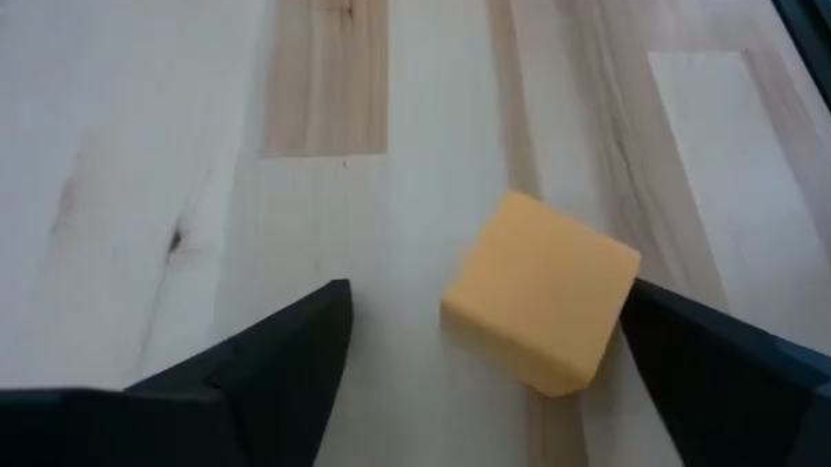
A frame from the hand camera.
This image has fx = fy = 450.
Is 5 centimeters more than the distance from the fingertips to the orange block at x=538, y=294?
Yes
